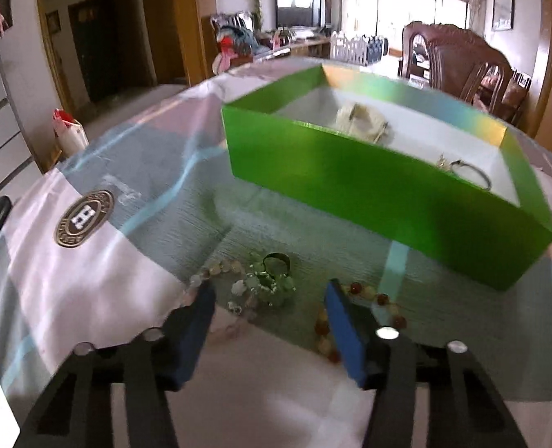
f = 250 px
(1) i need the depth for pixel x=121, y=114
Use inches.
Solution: 98.8 in
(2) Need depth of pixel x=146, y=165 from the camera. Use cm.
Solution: 26.6 cm
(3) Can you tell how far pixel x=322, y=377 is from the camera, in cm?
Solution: 12.0 cm
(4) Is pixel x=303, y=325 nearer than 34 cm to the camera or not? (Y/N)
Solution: Y
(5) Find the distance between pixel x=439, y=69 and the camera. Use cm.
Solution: 64.7 cm
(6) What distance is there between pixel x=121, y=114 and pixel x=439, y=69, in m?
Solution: 3.242 m
